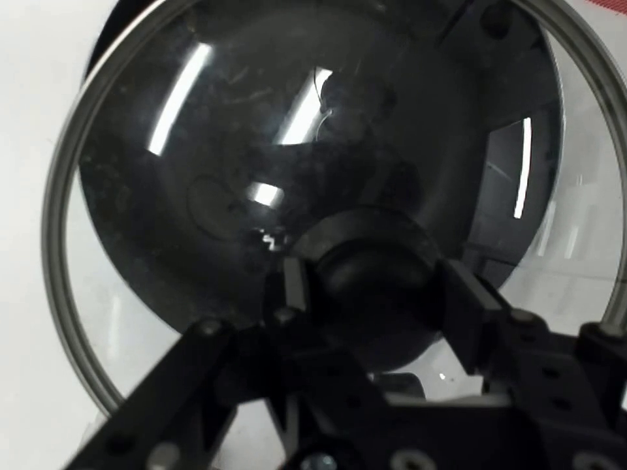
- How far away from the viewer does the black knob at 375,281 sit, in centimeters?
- 14.8 cm
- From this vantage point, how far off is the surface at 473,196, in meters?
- 0.213 m
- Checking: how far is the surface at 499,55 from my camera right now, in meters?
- 0.197 m
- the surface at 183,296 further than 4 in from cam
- Yep
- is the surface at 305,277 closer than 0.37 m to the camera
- Yep
